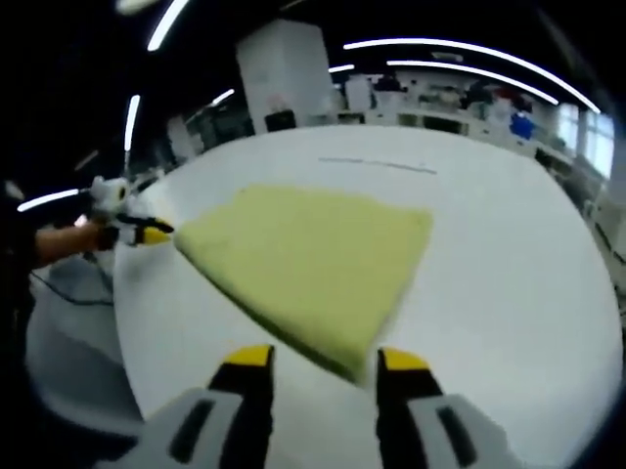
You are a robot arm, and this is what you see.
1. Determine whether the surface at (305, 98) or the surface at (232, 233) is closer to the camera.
I'd say the surface at (232, 233).
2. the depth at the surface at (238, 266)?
Depth: 8.9 inches.
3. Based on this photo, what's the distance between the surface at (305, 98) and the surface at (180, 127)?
Somewhere around 157.8 inches.
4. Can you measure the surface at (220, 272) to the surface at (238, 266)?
I get 0.9 inches.
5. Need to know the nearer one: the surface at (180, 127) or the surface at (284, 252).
The surface at (284, 252), it seems.
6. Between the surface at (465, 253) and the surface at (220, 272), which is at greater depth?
The surface at (220, 272), by depth.
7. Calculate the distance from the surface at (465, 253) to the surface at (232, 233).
Straight line: 12.0 inches.
